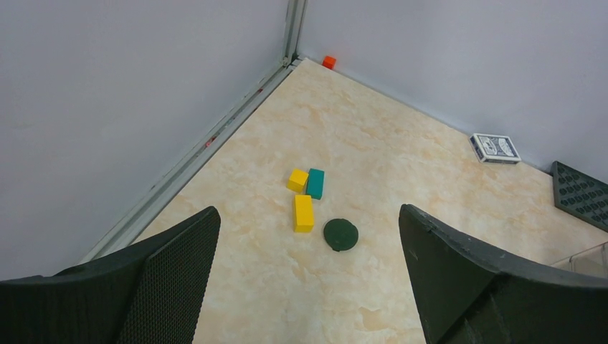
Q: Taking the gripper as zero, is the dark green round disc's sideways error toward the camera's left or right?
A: right
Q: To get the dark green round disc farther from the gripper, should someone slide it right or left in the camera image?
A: right
